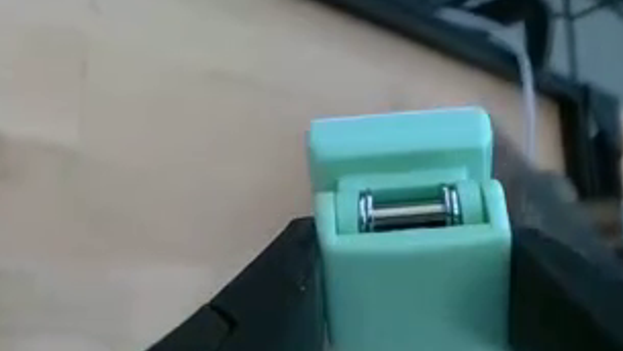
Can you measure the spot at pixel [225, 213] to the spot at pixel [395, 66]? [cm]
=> 16.9
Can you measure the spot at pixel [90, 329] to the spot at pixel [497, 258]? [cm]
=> 22.3
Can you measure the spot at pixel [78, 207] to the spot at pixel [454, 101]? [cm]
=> 28.3
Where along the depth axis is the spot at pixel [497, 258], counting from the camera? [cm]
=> 9.4
